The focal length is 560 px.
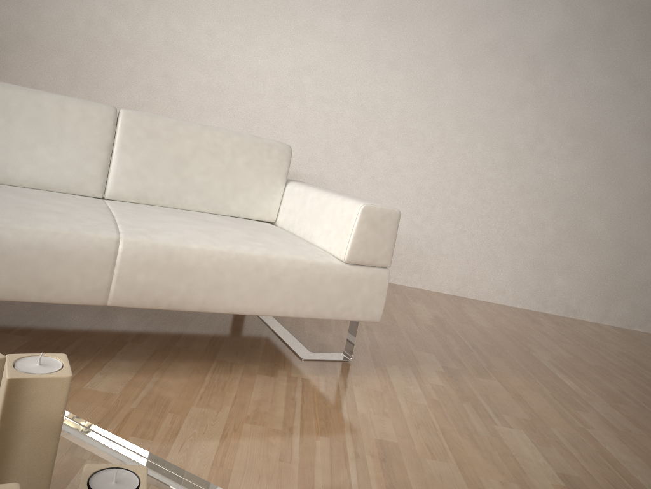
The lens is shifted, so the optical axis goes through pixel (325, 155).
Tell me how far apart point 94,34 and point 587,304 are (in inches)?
145

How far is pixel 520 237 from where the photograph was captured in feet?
12.0

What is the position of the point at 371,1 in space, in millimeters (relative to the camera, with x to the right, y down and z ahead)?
(303, -1010, 3665)

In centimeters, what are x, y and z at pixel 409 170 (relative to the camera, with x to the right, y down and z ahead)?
(55, 10, 366)

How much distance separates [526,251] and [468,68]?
4.16ft

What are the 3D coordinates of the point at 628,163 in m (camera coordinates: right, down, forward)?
(2.01, 0.05, 3.70)

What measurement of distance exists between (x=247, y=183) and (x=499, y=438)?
128 cm

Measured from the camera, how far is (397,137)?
3.66 m

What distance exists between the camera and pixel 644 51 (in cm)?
371

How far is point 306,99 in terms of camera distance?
3648mm

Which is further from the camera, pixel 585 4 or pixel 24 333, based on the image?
pixel 585 4

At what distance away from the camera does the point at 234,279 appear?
5.36 feet

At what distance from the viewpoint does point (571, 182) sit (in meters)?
3.69

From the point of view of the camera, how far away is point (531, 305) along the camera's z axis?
12.0 feet

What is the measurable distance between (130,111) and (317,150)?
1660 millimetres

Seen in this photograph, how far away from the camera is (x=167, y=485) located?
0.69m

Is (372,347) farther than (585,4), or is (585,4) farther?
(585,4)

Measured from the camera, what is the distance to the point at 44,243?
4.63 feet

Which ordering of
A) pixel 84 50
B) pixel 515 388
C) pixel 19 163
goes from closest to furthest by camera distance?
pixel 19 163 → pixel 515 388 → pixel 84 50

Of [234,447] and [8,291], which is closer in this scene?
[234,447]

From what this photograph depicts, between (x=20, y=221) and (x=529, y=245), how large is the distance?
123 inches

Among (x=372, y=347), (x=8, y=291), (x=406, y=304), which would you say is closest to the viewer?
(x=8, y=291)

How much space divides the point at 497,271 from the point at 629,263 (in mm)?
881
